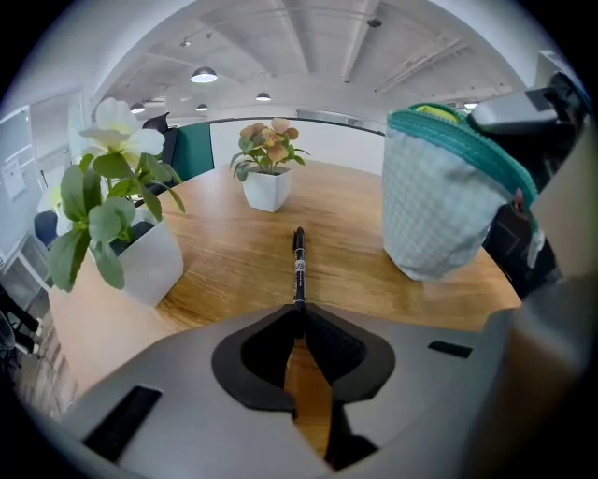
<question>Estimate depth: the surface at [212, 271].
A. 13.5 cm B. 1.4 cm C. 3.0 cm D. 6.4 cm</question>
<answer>A.</answer>
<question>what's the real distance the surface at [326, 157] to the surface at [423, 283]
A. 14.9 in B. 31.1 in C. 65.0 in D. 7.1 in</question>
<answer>B.</answer>
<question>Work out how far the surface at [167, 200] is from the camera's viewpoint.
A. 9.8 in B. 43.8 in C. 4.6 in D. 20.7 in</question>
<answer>A.</answer>
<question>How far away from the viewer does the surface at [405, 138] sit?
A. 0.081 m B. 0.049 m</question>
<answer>A.</answer>
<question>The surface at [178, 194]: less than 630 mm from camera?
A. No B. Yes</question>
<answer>B.</answer>
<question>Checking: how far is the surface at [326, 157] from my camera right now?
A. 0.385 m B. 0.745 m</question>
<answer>B.</answer>
